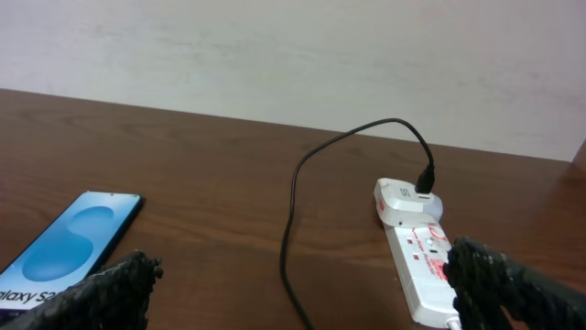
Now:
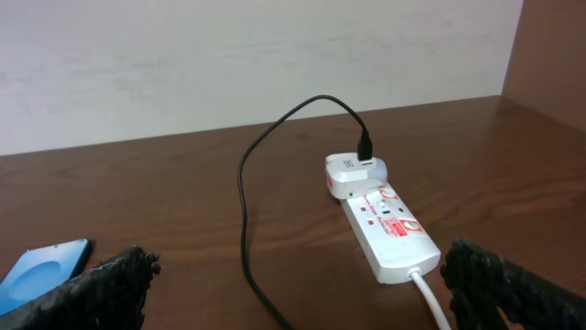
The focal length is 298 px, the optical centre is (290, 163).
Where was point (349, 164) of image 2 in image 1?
[405, 193]
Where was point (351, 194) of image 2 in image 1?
[400, 223]
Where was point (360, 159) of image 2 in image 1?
[417, 190]
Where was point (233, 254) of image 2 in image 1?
[272, 249]
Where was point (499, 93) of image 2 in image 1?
[570, 160]
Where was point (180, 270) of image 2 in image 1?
[219, 250]
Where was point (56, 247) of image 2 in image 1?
[112, 195]
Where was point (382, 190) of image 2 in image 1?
[431, 227]
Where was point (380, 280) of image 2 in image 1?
[415, 319]
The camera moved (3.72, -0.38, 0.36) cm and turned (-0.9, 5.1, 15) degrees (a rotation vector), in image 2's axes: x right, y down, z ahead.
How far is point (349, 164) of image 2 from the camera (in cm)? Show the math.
In image 1: (405, 193)
Lens distortion: small
Corrected for the turn = (405, 193) rotated by (0.9, -5.1, -15) degrees = (379, 161)
Shift in x = 379 − 349 = 30 px
Pixels from centre = 379 − 290 = 89 px
Depth = (focal length × move right − pixels from centre × move ahead) / shift = (298 × 3.72 − 89 × 0.36) / 30 = (1108.56 − 32.04) / 30 = 1076.52 / 30 = 35.9 cm
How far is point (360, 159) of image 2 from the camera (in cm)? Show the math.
In image 1: (417, 190)
Lens distortion: small
Corrected for the turn = (417, 190) rotated by (0.9, -5.1, -15) degrees = (389, 155)
Shift in x = 389 − 360 = 29 px
Pixels from centre = 389 − 290 = 99 px
Depth = (focal length × move right − pixels from centre × move ahead) / shift = (298 × 3.72 − 99 × 0.36) / 29 = (1108.56 − 35.64) / 29 = 1072.92 / 29 = 37.0 cm
